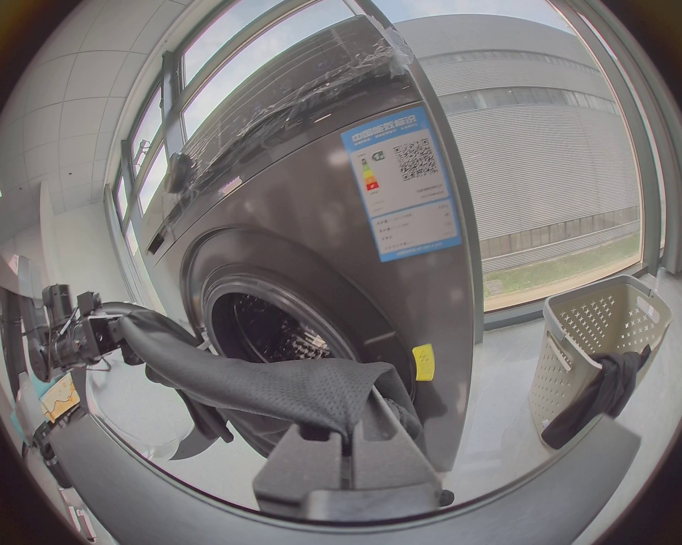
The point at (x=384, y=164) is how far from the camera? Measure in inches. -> 4.9 in
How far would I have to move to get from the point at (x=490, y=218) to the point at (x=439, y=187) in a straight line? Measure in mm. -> 729 mm
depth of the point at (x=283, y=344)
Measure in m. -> 0.584 m
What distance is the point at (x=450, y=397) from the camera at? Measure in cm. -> 18.2 cm
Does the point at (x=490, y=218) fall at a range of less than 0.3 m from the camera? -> no
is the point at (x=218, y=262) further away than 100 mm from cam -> yes
